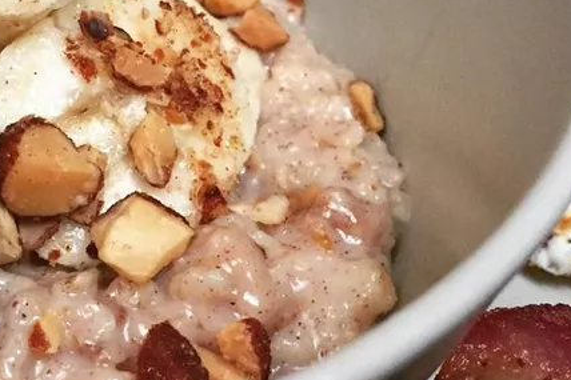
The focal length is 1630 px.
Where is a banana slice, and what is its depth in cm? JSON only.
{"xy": [124, 107], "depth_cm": 19.8}
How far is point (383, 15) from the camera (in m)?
0.216
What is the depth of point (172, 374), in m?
0.166
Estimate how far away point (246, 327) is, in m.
0.175
